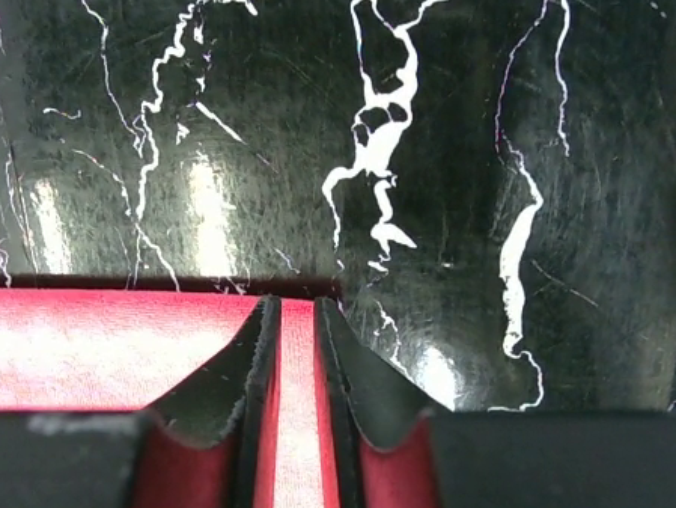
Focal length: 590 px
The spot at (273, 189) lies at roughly 0.180 metres from the camera.
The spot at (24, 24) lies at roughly 0.174 metres from the camera.
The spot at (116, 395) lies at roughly 0.203 metres from the camera.
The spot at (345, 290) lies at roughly 0.187 metres from the camera.
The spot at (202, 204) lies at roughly 0.185 metres from the camera.
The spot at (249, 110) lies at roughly 0.173 metres from the camera.
